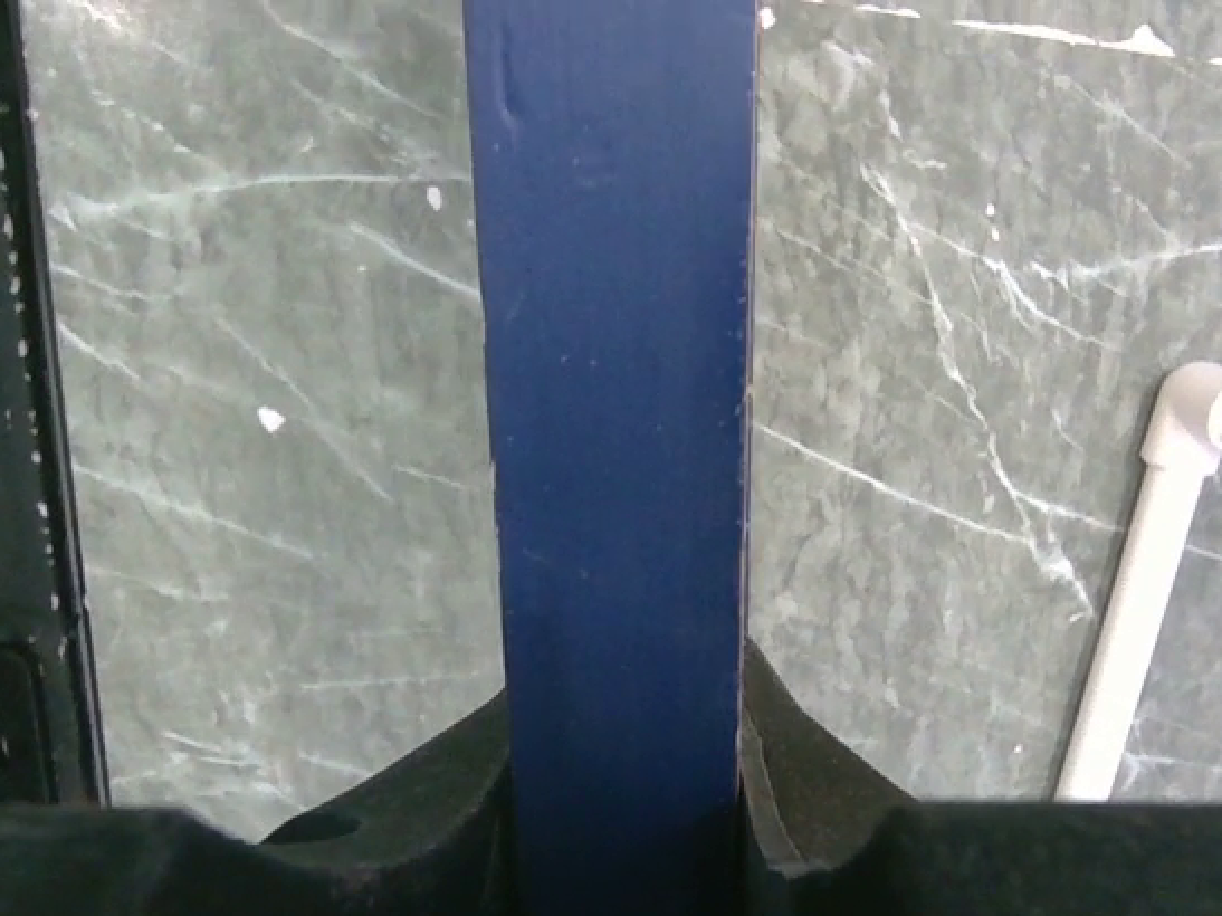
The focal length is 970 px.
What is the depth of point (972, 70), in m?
0.386
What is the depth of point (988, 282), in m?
0.418
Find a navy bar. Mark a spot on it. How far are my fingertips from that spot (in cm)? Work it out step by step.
Where the fingertips would meet: pixel (655, 653), depth ≈ 14.9 cm
Navy bar: pixel (613, 79), depth ≈ 6.3 cm
Ahead = object depth − fingertip depth = 6.3 − 14.9 = -8.6 cm
Right of the fingertips ≈ 0.1 cm
Down from the fingertips ≈ -4.8 cm
Distance = √(ahead² + right² + down²) = √((-8.6)² + 0.1² + (-4.8)²) = 9.8 cm
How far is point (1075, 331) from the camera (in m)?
0.434
